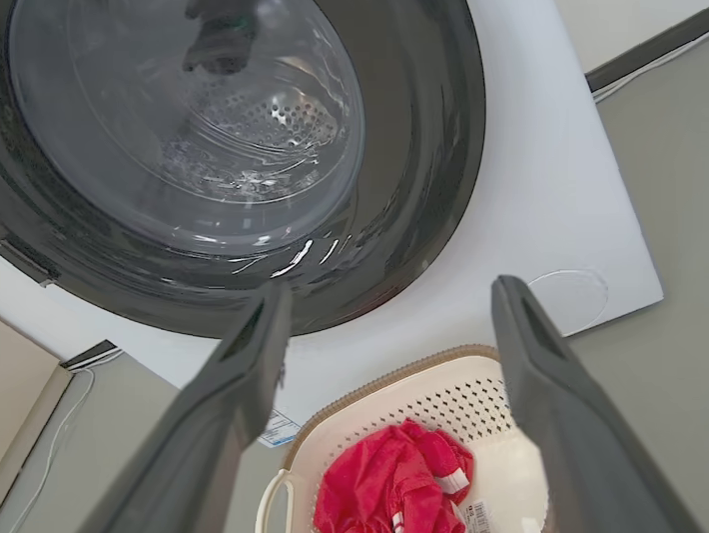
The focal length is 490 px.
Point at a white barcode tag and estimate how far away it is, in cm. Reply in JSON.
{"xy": [475, 512], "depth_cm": 50.1}
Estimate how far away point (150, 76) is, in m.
0.432
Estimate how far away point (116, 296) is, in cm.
49.9
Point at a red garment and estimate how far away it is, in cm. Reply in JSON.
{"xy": [381, 497], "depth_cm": 48.9}
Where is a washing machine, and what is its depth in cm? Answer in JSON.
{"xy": [178, 75], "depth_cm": 43.2}
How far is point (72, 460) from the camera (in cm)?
109.7
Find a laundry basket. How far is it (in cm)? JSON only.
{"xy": [444, 392], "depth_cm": 52.3}
